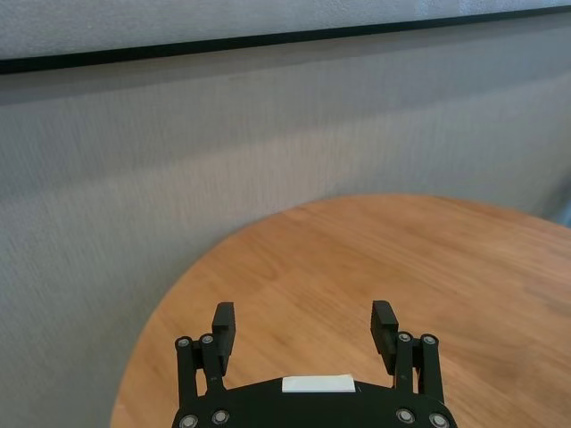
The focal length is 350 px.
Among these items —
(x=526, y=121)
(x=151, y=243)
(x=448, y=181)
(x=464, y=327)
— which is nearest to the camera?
(x=464, y=327)

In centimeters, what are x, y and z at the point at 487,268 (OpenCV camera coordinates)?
(24.4, 6.1, 41.1)

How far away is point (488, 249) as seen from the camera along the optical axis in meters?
0.441

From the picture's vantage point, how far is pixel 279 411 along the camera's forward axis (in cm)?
9.8

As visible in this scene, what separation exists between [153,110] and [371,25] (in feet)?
0.954

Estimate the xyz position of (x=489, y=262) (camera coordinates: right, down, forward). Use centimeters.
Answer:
(25.2, 5.4, 42.0)

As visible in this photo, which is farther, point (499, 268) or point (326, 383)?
point (499, 268)

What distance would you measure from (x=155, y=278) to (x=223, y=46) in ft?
1.028

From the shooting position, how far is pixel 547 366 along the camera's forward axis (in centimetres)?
30.3

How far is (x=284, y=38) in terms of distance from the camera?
0.393 meters

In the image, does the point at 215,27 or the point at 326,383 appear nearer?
the point at 326,383

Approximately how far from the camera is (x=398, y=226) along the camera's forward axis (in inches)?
19.48

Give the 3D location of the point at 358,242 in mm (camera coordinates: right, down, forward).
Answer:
(103, 33, 469)

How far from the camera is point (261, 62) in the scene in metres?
0.421

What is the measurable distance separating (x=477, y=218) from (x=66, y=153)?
1.739 feet

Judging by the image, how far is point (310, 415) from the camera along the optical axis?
0.097 metres

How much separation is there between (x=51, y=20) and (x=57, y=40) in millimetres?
15

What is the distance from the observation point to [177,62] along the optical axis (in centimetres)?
37.5

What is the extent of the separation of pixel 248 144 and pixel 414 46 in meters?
0.300

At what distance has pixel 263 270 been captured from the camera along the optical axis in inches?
16.94

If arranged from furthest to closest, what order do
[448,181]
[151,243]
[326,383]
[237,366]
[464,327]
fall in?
[448,181] > [151,243] > [464,327] > [237,366] > [326,383]

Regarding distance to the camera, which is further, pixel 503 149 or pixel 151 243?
pixel 503 149

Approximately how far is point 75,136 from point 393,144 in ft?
1.568
